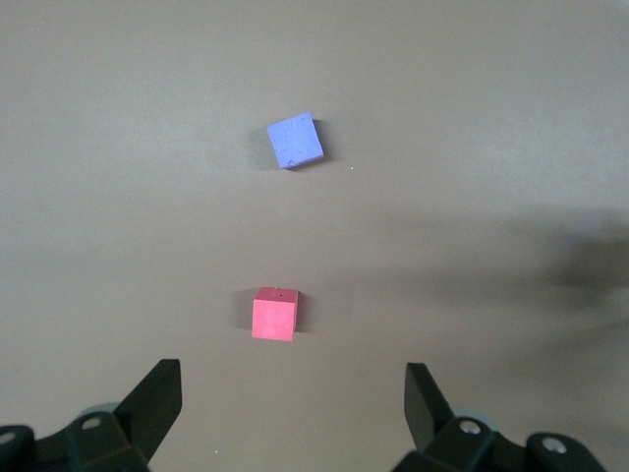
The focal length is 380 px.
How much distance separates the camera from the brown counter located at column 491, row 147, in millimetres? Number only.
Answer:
558
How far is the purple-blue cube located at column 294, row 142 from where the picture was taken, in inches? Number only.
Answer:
19.9
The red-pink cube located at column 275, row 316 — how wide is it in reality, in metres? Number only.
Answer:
0.063
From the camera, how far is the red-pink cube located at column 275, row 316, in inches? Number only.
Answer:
21.5
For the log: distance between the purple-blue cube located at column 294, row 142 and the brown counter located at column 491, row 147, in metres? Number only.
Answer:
0.292
